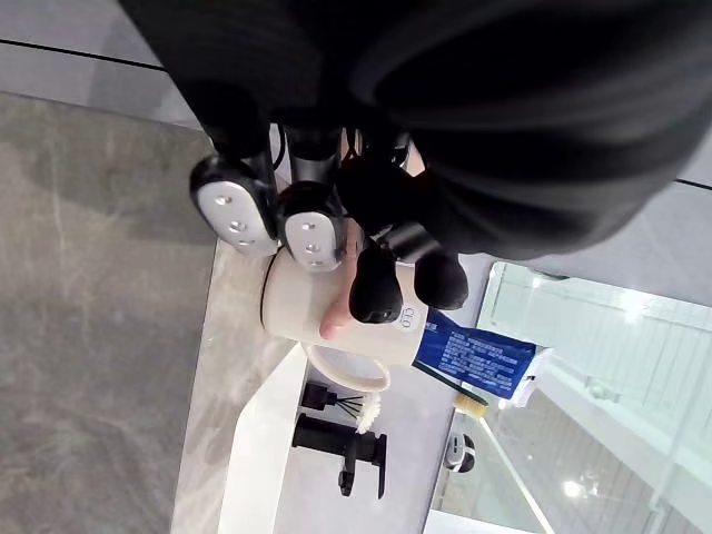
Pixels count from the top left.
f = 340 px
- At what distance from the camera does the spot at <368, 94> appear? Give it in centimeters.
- 6.2 cm
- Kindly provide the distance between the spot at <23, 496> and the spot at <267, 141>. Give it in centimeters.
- 23.7 cm
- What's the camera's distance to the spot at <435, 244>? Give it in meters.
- 0.090 m
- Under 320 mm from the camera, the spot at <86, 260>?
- Yes
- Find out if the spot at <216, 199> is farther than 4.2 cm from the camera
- Yes
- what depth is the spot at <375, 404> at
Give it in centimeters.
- 64.8 cm
